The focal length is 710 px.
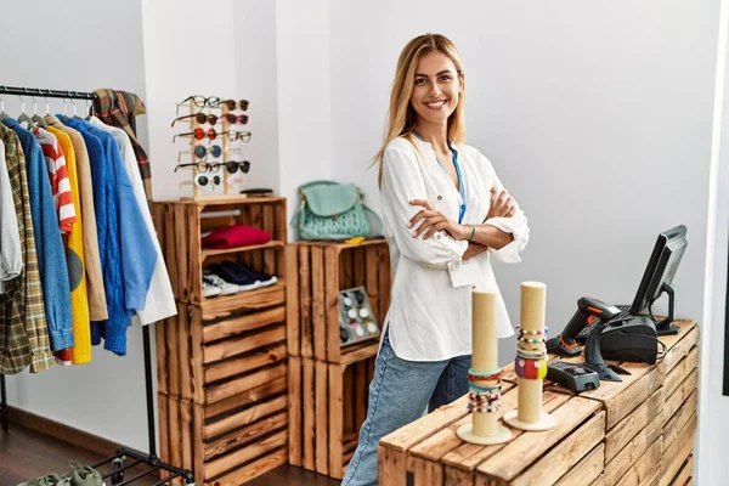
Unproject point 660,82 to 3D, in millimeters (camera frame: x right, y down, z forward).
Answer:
(1069, -582, 2559)

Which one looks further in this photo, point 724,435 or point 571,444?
point 724,435

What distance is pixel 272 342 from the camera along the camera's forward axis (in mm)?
3158

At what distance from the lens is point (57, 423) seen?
11.9 ft

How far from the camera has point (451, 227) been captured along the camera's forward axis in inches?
82.4

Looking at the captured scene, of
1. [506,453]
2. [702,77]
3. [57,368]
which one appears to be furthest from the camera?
[57,368]

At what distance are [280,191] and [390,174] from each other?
1.18 meters

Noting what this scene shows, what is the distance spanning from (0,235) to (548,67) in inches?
81.3

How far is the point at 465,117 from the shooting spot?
3012mm

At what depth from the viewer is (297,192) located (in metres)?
3.31

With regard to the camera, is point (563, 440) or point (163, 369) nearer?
point (563, 440)

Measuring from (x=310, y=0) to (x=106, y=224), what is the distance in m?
1.47

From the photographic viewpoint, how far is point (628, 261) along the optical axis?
2674mm

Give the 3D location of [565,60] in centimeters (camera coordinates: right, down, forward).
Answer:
(78, -71, 274)

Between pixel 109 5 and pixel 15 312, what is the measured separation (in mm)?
1438

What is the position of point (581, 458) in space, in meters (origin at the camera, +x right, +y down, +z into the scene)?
(0.49, 0.49, 1.61)

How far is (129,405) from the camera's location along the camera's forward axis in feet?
10.8

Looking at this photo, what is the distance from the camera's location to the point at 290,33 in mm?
3209

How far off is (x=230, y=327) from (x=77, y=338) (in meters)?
0.66

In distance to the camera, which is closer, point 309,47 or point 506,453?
point 506,453

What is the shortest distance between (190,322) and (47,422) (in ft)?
4.46

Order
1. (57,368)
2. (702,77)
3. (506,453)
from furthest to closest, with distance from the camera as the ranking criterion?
(57,368) → (702,77) → (506,453)

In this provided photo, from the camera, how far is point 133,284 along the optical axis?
8.46 ft
